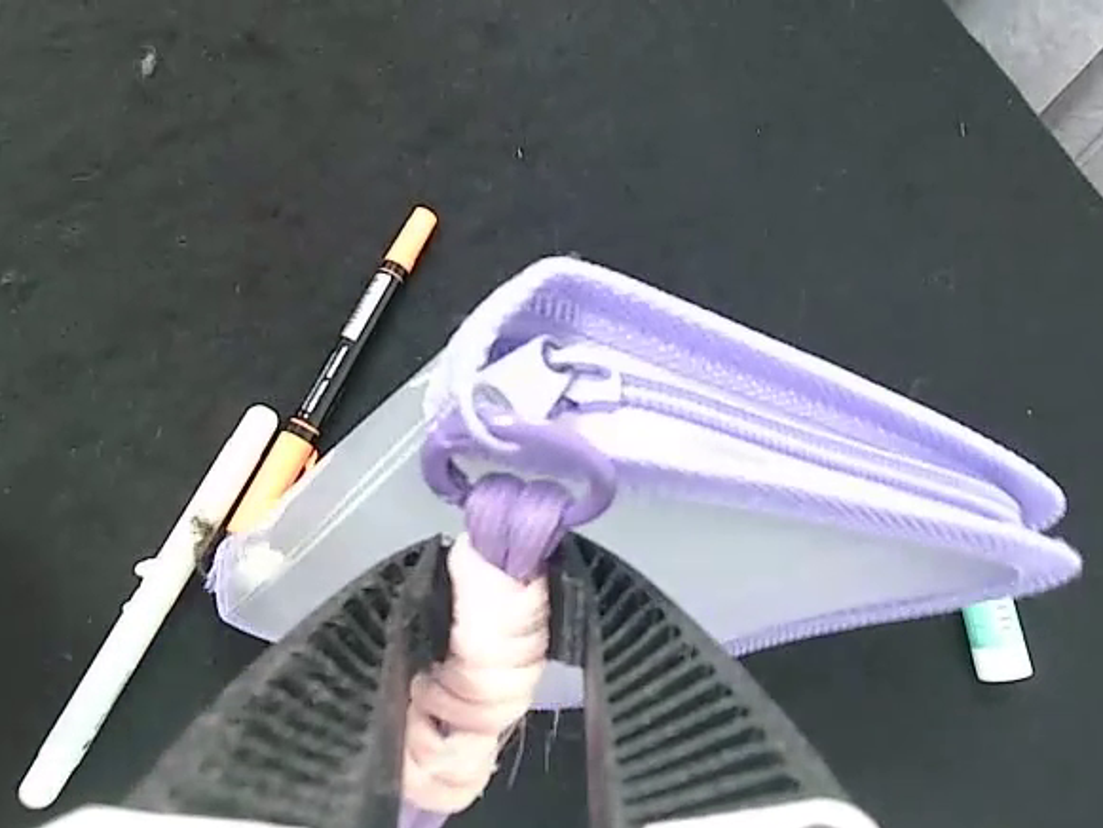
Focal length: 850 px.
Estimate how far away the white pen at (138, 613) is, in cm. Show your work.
Real size: about 13.8 cm
Edge pixels: (25, 803), (263, 406)
Size in pixels = sqrt((263 - 25)^2 + (803 - 406)^2) = 463 px
Distance = focal length * real size / size in pixels = 850 * 13.8 / 463 = 25.3 cm
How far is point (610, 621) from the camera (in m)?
0.12
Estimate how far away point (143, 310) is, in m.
0.29
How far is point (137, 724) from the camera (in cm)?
26.9
